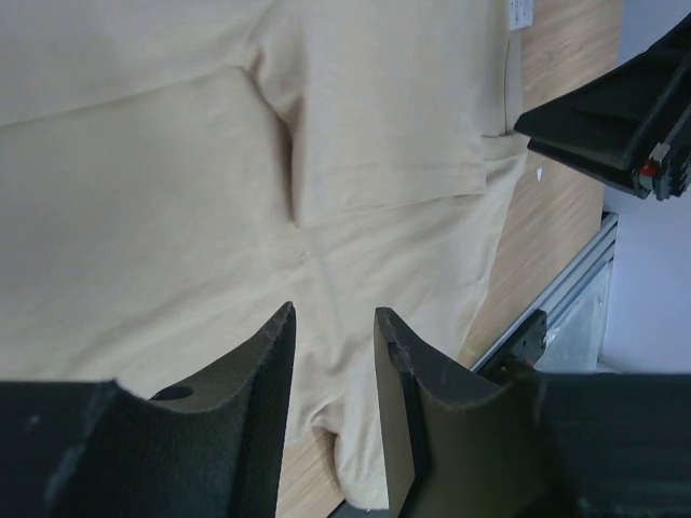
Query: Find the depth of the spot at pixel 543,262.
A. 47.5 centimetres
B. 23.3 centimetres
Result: A. 47.5 centimetres
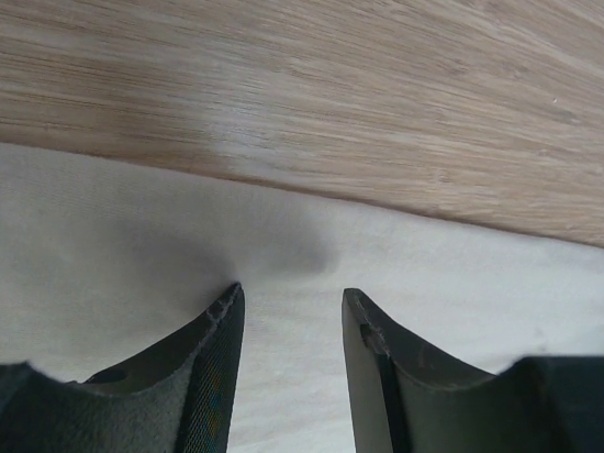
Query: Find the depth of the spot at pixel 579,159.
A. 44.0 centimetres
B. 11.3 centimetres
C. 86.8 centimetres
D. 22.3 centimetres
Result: D. 22.3 centimetres
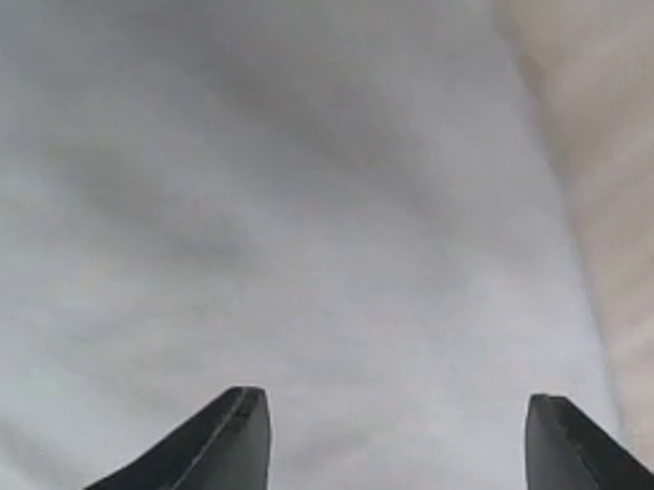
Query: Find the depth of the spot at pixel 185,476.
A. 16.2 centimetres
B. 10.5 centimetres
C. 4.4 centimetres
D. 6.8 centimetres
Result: B. 10.5 centimetres
